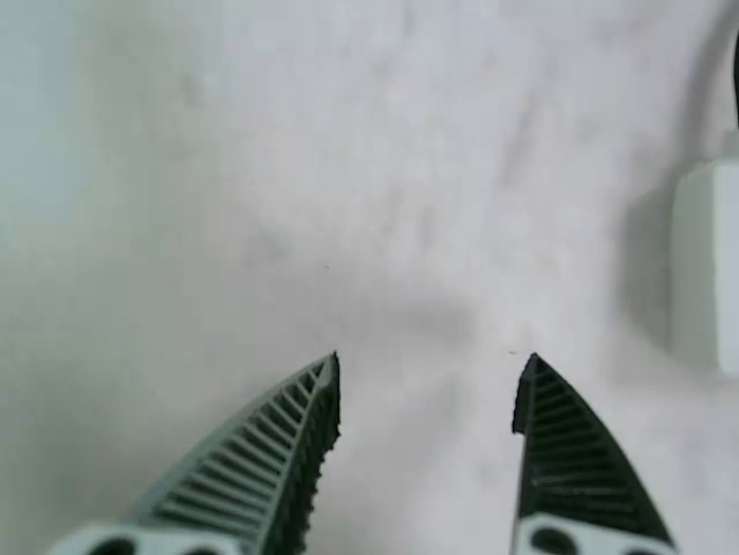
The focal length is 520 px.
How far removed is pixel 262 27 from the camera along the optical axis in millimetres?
131

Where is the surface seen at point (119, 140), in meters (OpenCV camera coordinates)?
(-0.063, -0.034, 0.139)

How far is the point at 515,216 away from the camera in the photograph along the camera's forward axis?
0.417ft

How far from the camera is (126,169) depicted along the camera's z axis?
0.139 meters

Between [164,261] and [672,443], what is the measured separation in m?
0.136

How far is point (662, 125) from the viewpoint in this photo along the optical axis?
121 mm

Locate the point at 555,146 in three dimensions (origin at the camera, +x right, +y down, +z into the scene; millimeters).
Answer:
(47, -29, 124)

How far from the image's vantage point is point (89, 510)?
0.153 meters

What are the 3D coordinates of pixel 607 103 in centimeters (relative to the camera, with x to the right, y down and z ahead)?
(5.8, -3.9, 12.2)

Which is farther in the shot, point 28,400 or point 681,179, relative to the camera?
point 28,400

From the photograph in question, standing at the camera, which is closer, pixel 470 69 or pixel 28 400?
pixel 470 69

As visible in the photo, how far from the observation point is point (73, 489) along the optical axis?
0.152 metres

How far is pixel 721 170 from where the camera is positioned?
119 millimetres

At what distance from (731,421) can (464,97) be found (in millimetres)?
101

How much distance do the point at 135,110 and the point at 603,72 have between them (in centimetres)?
11.5

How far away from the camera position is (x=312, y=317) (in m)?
0.137

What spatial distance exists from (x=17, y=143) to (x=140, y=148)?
3.6cm

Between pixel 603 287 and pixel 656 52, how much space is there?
0.179 ft

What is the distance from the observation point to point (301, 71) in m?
0.130

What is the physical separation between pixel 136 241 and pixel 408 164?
75 millimetres
